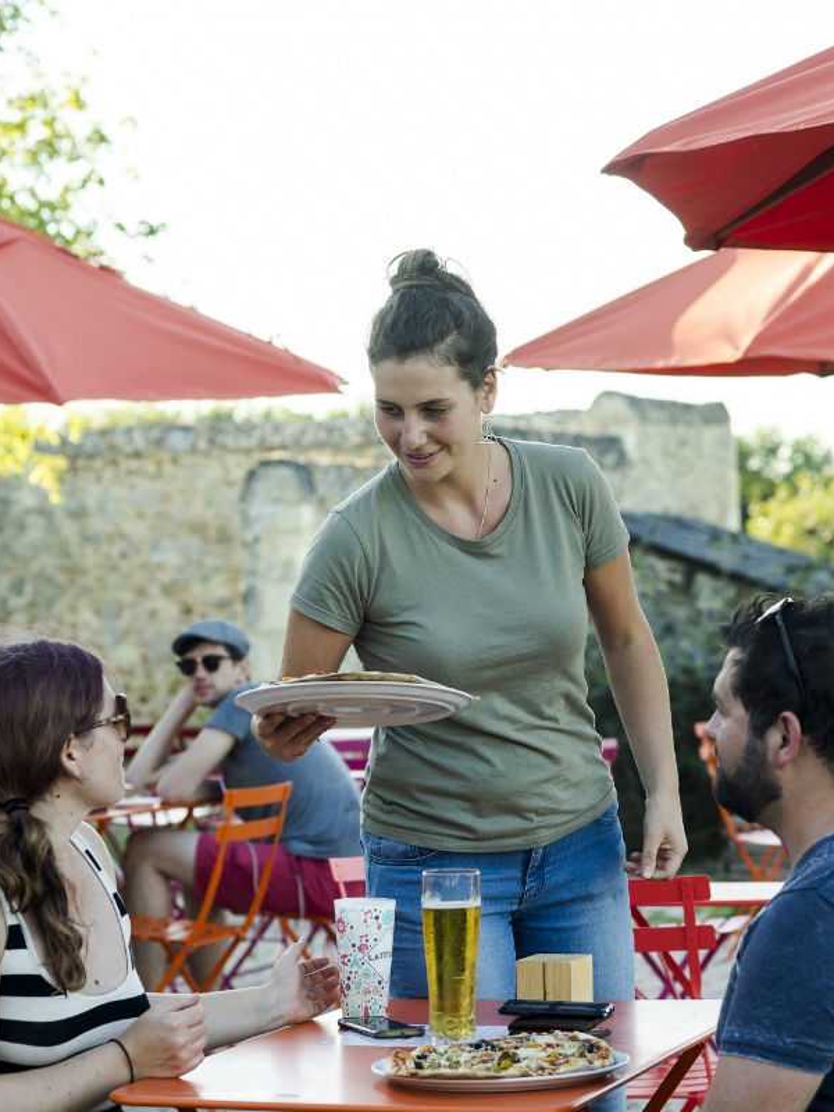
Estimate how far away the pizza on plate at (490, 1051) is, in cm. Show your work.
Edge pixels: (390, 1059), (614, 1051)
Physical size ≈ 28.1 cm
Apparent size = √((614 − 390)² + (1059 − 1051)²) = 224 px
Focal length ≈ 2030 px
Distance from the camera = focal length × physical size ÷ apparent size = 2030 × 28.1 ÷ 224 = 254.7 cm
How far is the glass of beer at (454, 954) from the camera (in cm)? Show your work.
Edge pixels: (451, 868), (451, 1042)
Physical size ≈ 23.8 cm
Apparent size = 1042 − 868 = 174 px
Distance from the camera = focal length × physical size ÷ apparent size = 2030 × 23.8 ÷ 174 = 277.7 cm
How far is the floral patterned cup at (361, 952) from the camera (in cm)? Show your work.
Edge pixels: (365, 896), (364, 1023)
Physical size ≈ 18.0 cm
Apparent size = √((365 − 364)² + (1023 − 896)²) = 127 px
Distance from the camera = focal length × physical size ÷ apparent size = 2030 × 18.0 ÷ 127 = 287.7 cm
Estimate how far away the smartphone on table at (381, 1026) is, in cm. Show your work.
Edge pixels: (339, 1027), (426, 1028)
Physical size ≈ 12.3 cm
Apparent size = √((426 − 339)² + (1028 − 1027)²) = 87 px
Distance from the camera = focal length × physical size ÷ apparent size = 2030 × 12.3 ÷ 87 = 287.0 cm
